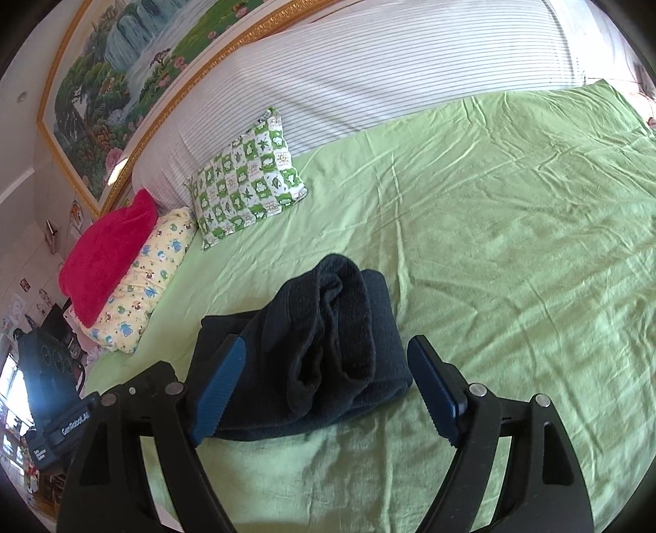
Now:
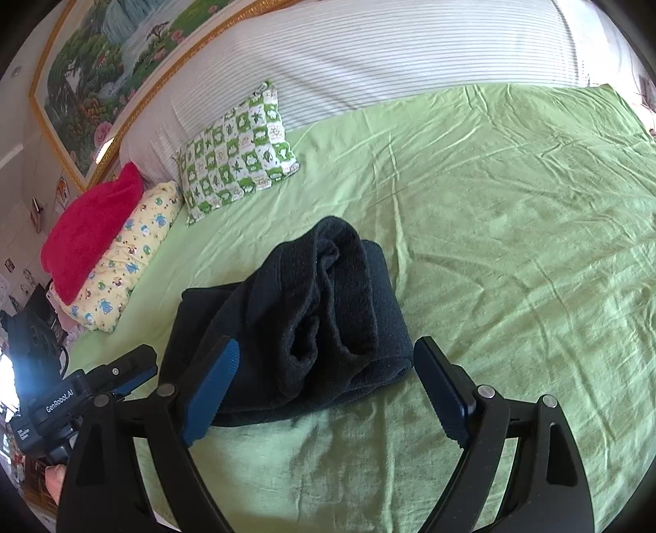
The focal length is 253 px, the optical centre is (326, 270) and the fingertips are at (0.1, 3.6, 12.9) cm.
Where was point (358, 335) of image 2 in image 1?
[358, 361]
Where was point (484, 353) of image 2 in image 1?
[474, 373]
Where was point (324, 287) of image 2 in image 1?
[328, 319]
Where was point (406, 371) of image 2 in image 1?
[402, 391]
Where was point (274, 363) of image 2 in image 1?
[284, 386]
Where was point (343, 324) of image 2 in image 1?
[345, 351]
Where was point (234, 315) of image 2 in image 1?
[250, 344]
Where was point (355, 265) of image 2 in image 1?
[356, 296]
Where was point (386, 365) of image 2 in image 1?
[383, 386]
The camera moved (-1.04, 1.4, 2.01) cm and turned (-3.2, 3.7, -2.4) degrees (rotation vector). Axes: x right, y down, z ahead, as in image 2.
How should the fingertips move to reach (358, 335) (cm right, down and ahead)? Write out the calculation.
Same point in image 1: (358, 361)
Lens distortion: small
Without the rotation = (358, 361) rotated by (3.2, -3.7, 2.4) degrees = (338, 346)
Disparity in x = 338 - 358 = -20 px
Pixels from centre = 338 - 326 = 12 px
Depth = (focal length * move right - pixels from centre * move ahead) / disparity = (253 * (-1.04) - 12 * 2.01) / (-20) = (-263.12 - 24.12) / (-20) = -287.24 / (-20) = 14.4 cm
Right of the camera: about 1.9 cm
Down from the camera: about 3.8 cm
Offset = (right, down, depth) - fingertips = (1.9, 3.8, 14.4) - (0.1, 3.6, 12.9) = (1.8, 0.2, 1.5) cm
Between the fingers? maybe
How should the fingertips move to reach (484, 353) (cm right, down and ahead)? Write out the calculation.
Same point in image 1: (474, 373)
Lens distortion: noticeable, but triangulation still works here
Without the rotation = (474, 373) rotated by (3.2, -3.7, 2.4) degrees = (446, 359)
Disparity in x = 446 - 484 = -38 px
Pixels from centre = 446 - 326 = 120 px
Depth = (focal length * move right - pixels from centre * move ahead) / disparity = (253 * (-1.04) - 120 * 2.01) / (-38) = (-263.12 - 241.2) / (-38) = -504.32 / (-38) = 13.3 cm
Right of the camera: about 10.2 cm
Down from the camera: about 5.4 cm
Offset = (right, down, depth) - fingertips = (10.2, 5.4, 13.3) - (0.1, 3.6, 12.9) = (10.1, 1.8, 0.4) cm
Between the fingers? no
